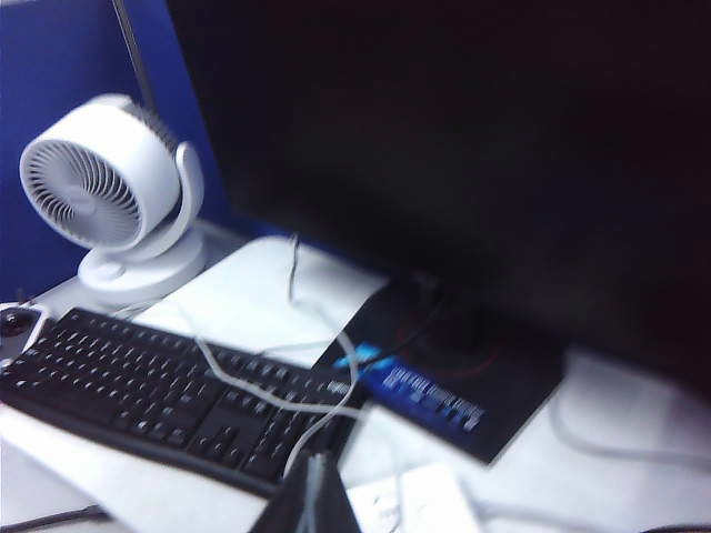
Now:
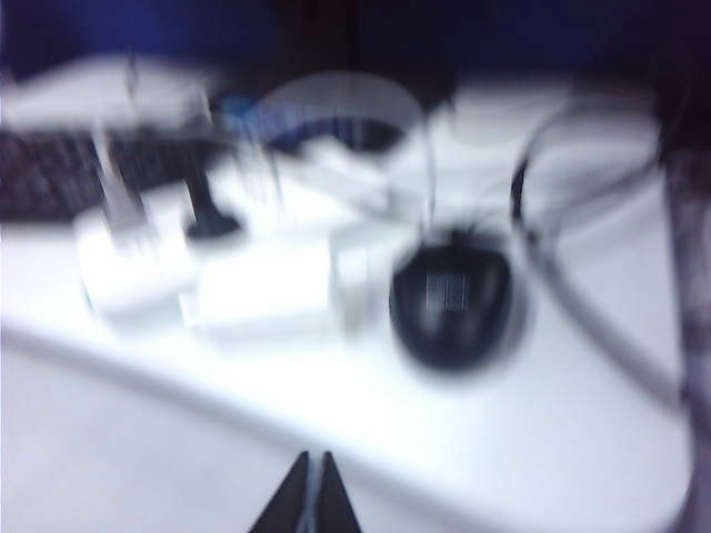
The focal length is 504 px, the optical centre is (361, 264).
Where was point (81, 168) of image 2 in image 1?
[265, 437]
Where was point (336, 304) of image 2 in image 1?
out of view
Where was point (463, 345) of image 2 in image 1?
out of view
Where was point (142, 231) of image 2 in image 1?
out of view
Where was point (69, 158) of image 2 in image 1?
[256, 421]
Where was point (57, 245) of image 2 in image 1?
[243, 515]
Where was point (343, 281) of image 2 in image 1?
out of view
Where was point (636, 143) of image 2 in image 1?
out of view
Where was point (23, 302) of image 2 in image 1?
out of view
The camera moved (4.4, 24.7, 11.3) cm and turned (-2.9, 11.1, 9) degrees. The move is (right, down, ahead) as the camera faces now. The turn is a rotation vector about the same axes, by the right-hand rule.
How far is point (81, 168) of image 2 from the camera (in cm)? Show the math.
Match in image 1: (265, 437)
Lens distortion: small
Corrected for the turn = (265, 437) rotated by (2.9, -11.1, -9) degrees = (190, 438)
Parallax in y = 438 - 168 = 270 px
Pixels from centre = 438 - 264 = 174 px
Depth = (focal length * move down - pixels from centre * move ahead) / parallax = (504 * 24.7 - 174 * 11.3) / 270 = (12448.8 - 1966.2) / 270 = 10482.6 / 270 = 38.8 cm
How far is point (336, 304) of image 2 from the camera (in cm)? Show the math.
Match in image 1: out of view, so can't triangulate
Estimated depth ~ 24.2 cm
